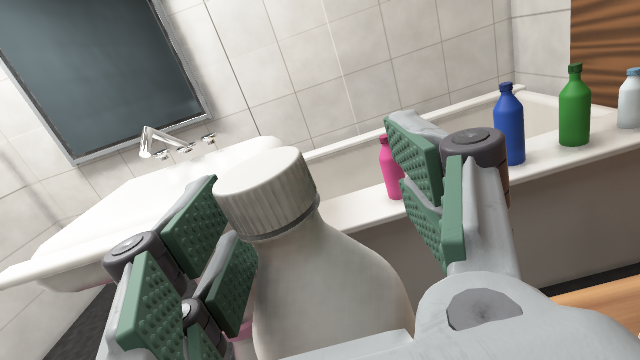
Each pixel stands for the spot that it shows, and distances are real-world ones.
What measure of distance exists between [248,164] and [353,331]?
7.5 centimetres

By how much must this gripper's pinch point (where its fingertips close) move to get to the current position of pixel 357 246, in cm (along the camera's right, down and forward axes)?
(1.8, 1.7, 0.5)

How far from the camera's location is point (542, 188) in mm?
1017

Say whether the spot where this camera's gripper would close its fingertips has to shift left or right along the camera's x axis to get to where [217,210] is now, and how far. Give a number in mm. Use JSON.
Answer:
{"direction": "left", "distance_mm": 41}

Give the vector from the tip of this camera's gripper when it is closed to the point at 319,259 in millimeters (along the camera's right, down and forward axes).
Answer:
(2, 18, -13)

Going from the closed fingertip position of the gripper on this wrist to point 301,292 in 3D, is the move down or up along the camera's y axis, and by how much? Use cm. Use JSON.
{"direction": "down", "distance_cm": 3.0}

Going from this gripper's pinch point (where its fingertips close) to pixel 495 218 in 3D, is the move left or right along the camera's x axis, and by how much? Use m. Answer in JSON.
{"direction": "right", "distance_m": 0.035}

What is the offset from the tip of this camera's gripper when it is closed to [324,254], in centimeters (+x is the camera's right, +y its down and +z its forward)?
(0.3, 1.7, -1.2)

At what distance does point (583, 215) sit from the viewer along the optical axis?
1.066 meters

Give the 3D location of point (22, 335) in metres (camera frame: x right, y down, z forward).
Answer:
(-1.712, 0.895, 1.736)

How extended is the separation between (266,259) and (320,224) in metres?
0.025

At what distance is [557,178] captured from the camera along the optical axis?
3.292 feet

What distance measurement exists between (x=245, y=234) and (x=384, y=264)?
0.067m

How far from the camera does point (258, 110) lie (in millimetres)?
1864

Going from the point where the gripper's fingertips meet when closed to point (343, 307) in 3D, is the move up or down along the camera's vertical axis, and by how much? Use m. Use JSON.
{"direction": "down", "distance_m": 0.036}

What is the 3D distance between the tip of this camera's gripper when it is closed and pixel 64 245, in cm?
86.0

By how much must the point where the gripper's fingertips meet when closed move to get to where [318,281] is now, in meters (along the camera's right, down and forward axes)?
(0.001, 0.026, -0.015)

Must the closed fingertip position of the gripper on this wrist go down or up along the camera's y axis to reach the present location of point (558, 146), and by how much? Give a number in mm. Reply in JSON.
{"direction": "up", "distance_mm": 121}

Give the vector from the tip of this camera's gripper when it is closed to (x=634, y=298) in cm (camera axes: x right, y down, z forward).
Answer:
(31.1, 10.4, 16.8)

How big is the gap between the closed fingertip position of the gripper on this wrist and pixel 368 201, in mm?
948
